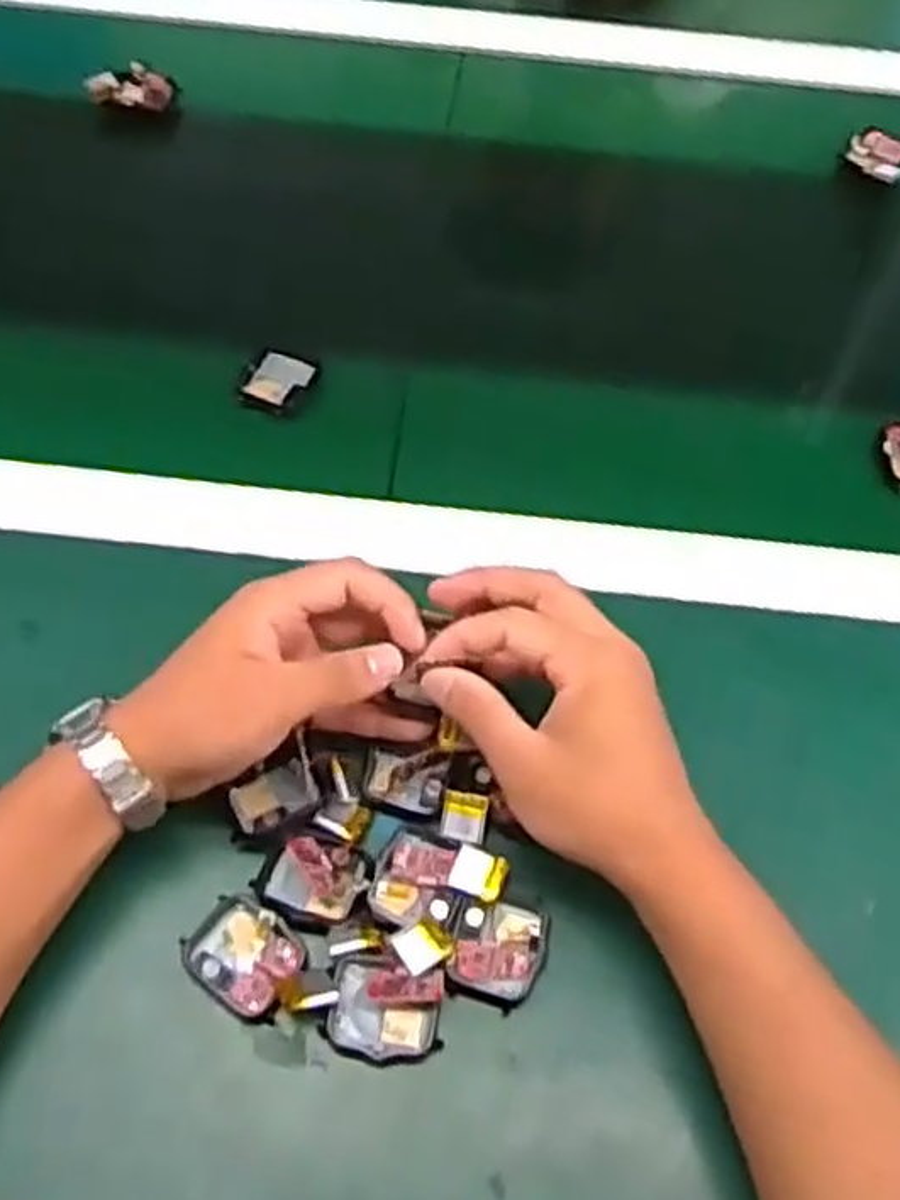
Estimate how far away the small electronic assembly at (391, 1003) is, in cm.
44.9
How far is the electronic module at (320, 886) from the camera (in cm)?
48.0
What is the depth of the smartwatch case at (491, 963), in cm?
47.7
